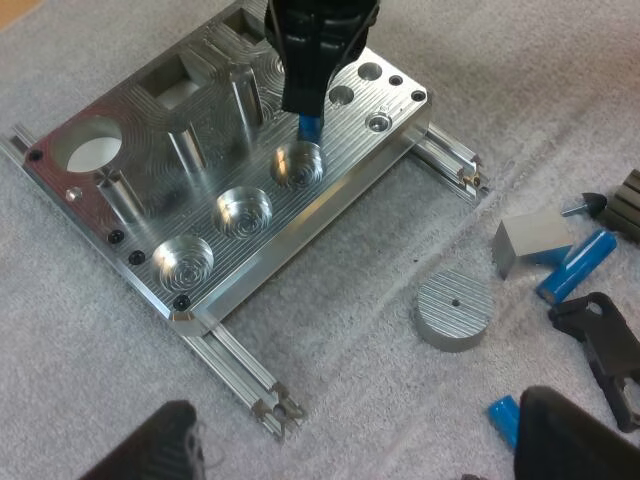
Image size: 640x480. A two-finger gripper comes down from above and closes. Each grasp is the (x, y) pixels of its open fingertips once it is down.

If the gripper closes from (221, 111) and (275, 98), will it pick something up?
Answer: Yes

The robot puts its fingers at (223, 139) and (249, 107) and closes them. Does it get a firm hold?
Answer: No

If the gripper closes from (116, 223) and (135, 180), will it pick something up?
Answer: Yes

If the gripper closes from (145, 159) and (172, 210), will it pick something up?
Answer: No

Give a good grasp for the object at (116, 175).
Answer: [[98, 217], [150, 186]]

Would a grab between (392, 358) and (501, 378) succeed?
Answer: No

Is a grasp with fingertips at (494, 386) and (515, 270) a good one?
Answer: No

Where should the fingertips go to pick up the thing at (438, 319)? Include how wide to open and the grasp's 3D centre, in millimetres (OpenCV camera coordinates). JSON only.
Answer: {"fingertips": [[401, 297], [502, 333]], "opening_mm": 71, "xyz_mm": [81, 44, 419]}

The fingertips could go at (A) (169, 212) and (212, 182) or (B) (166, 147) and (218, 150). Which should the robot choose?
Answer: B

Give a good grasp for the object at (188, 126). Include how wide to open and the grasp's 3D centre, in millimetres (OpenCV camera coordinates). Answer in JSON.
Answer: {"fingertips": [[164, 153], [217, 153]], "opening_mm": 36, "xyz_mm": [-96, -67, 416]}

